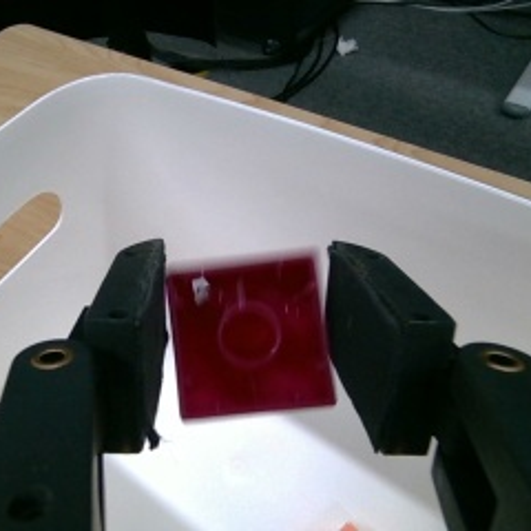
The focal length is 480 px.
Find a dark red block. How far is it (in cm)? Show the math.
Pixel: (248, 337)
Opposite edges: (242, 261), (258, 411)
Apparent size = sqrt((258 - 242)^2 + (411 - 261)^2) = 151 px
Real size ≈ 3.0 cm
Depth = focal length * real size / apparent size = 480 * 3.0 / 151 = 9.5 cm
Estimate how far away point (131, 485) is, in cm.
24.8
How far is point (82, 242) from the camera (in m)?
0.263
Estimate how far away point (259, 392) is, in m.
0.097
